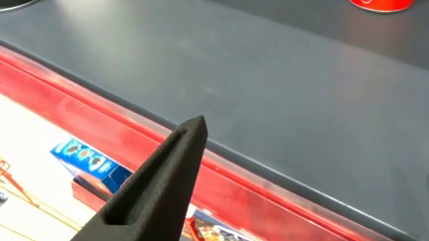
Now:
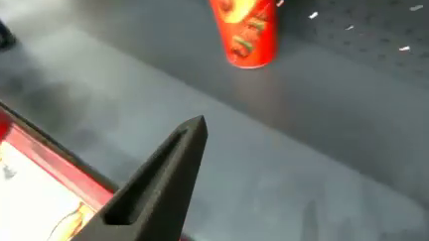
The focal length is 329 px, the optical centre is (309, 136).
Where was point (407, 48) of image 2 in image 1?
out of view
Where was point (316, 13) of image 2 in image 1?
out of view
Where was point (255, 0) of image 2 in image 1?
out of view
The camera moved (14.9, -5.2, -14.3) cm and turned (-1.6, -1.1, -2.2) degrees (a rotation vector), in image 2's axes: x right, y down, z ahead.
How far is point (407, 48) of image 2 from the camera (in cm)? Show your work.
In image 1: out of view, so can't triangulate
Depth ~ 40.2 cm
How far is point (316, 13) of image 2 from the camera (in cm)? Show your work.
In image 1: out of view, so can't triangulate
Depth ~ 43.2 cm
